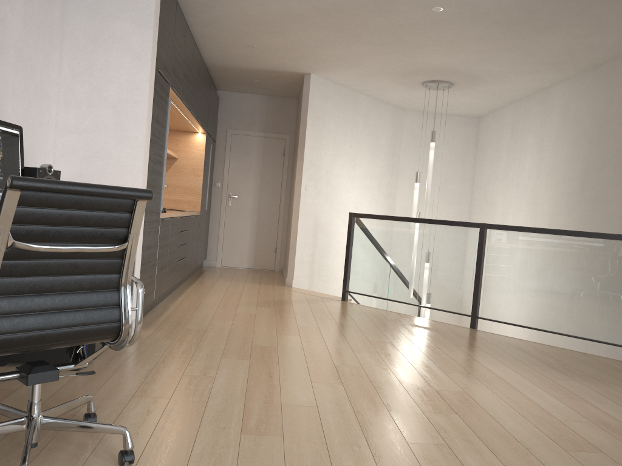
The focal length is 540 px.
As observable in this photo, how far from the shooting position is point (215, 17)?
198 inches

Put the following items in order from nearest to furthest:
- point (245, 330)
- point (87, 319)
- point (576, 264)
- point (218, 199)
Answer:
1. point (87, 319)
2. point (245, 330)
3. point (576, 264)
4. point (218, 199)

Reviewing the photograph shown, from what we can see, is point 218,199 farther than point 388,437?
Yes

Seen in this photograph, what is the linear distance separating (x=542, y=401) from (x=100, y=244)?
255cm

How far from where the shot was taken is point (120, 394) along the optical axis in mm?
2617

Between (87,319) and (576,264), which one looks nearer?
(87,319)

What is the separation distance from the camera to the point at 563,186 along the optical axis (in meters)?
5.94

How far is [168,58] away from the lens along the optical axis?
4278mm

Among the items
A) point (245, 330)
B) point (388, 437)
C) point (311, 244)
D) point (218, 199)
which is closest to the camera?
point (388, 437)

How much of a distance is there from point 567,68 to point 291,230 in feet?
11.8

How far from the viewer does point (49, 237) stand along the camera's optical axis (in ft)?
5.54

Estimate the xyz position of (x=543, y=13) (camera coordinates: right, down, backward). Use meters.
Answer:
(1.85, -1.75, -4.29)

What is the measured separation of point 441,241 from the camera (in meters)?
5.34

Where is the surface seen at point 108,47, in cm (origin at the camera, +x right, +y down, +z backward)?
(-138, -126, -367)

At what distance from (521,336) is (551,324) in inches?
81.7

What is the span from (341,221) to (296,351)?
3917mm

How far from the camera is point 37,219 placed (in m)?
1.64

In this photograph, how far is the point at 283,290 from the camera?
21.3 feet

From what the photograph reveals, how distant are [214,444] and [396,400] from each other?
1.11 meters

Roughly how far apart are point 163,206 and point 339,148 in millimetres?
2454

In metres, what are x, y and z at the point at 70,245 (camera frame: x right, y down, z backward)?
(-0.78, 0.04, -1.75)

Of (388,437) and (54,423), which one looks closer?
(54,423)

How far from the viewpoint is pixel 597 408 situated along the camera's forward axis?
3.04m
